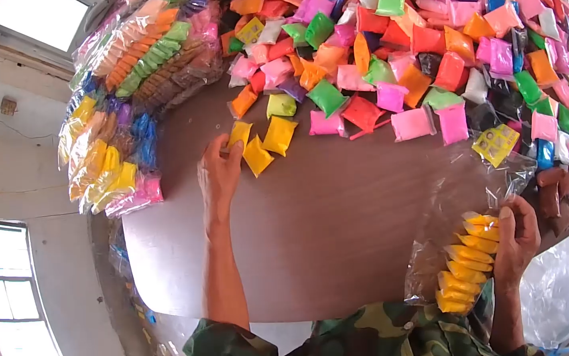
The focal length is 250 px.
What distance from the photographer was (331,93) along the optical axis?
1.236 feet

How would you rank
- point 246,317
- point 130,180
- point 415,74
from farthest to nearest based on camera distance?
point 130,180 > point 246,317 > point 415,74

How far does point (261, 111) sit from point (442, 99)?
334 millimetres

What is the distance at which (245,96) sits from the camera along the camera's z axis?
480 mm

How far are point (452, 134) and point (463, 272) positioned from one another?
0.690ft

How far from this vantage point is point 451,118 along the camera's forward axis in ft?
0.970

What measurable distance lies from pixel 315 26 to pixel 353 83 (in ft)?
0.413

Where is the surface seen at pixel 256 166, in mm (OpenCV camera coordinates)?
(-53, -21, 468)

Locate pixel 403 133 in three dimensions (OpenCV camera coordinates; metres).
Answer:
(0.184, -0.069, 0.345)

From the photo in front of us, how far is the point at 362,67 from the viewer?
0.336m

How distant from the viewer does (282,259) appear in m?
0.455

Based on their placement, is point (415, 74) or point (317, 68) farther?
point (317, 68)

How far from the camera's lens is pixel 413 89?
1.087 feet

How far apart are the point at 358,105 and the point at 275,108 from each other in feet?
0.508

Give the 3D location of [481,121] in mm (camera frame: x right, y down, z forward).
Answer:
(298, -85, 276)

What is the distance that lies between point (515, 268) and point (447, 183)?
0.175 m

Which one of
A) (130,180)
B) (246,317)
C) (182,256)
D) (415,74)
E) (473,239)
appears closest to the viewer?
(473,239)

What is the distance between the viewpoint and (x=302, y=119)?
1.423 ft

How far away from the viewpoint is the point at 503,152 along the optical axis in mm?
262

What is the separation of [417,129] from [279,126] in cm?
23.8

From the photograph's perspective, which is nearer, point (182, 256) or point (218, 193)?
point (218, 193)

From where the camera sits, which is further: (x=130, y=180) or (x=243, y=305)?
(x=130, y=180)

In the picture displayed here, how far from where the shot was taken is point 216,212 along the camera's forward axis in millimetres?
392
